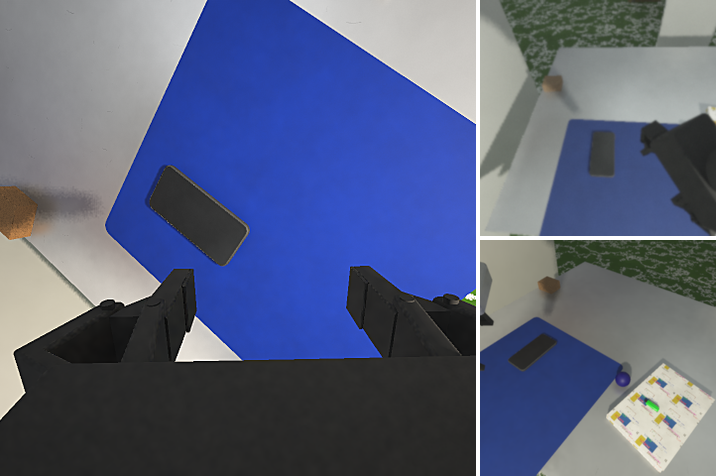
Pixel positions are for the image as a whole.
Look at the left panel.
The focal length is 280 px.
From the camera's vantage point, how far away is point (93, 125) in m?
0.439

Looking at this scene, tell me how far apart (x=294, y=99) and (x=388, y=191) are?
5.70 inches

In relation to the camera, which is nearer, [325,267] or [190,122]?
[325,267]

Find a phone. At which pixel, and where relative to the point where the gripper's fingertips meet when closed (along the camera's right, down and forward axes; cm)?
[199, 215], offset (-6.9, -5.4, 25.5)

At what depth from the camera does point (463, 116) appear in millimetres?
253

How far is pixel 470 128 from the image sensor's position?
25.2 centimetres

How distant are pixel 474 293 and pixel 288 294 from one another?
0.761 meters

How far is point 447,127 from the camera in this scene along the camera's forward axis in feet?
0.850

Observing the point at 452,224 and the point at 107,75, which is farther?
the point at 107,75

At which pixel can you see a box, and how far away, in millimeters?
(12, 212), 506 millimeters

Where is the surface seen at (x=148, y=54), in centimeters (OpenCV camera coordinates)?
(-11.7, -24.0, 37.6)

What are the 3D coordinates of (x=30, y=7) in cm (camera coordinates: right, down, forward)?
(-31.1, -34.6, 44.1)

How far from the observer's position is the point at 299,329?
0.368m

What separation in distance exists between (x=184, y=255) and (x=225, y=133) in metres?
0.182

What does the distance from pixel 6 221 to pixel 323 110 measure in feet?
1.826

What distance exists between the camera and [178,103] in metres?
0.372

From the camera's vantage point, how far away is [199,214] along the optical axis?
1.263 feet

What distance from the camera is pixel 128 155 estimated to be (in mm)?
423
